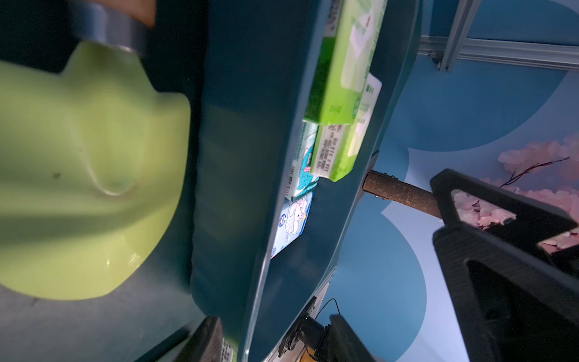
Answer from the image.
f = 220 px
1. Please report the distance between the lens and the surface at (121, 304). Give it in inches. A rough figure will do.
5
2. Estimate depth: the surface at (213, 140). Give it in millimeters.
109
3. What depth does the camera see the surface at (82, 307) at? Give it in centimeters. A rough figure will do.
10
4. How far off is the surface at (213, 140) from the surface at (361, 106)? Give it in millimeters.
111
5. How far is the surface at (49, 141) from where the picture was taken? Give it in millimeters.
63
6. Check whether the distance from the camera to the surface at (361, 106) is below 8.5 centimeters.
no
